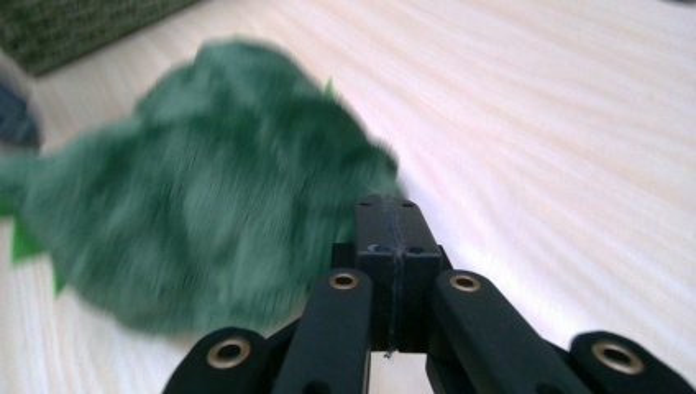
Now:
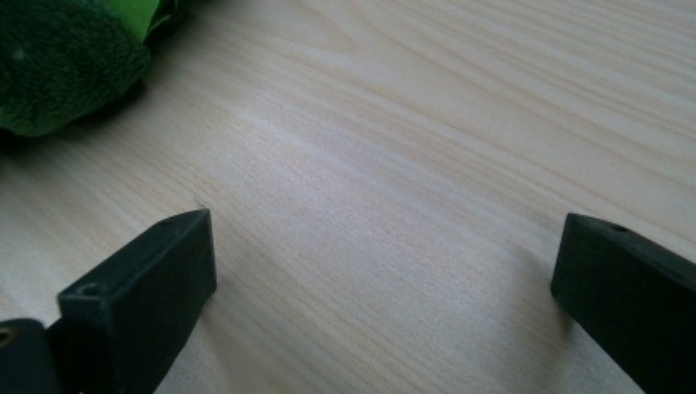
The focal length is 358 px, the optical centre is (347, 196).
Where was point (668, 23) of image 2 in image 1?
out of view
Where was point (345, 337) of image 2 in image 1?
out of view
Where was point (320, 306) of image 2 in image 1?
out of view
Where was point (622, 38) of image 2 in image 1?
out of view
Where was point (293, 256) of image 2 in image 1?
out of view
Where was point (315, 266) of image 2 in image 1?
out of view
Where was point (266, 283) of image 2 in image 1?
out of view
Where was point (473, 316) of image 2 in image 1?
out of view
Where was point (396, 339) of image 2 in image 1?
out of view
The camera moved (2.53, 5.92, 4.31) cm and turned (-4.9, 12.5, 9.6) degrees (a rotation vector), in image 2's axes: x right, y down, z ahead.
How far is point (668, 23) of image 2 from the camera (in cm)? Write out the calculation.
Same point in image 1: out of view, so can't triangulate
Estimated depth ≈ 14.7 cm
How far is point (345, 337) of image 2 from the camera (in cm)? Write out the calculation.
Same point in image 1: out of view, so can't triangulate
Estimated depth ≈ 9.2 cm
